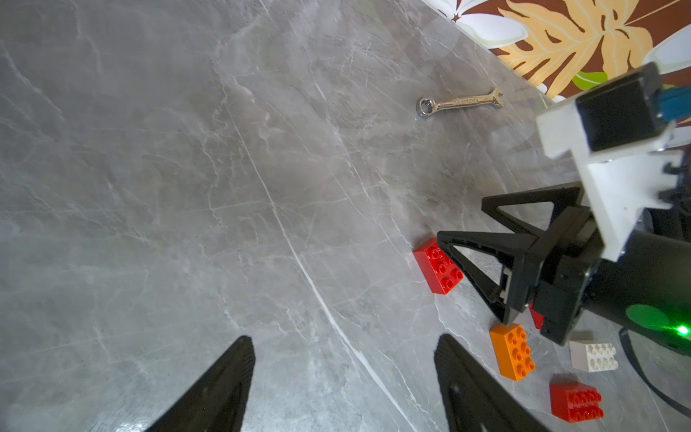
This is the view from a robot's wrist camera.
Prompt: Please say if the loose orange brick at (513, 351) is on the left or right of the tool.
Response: Right.

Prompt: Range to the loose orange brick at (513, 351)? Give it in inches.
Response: 10.8 in.

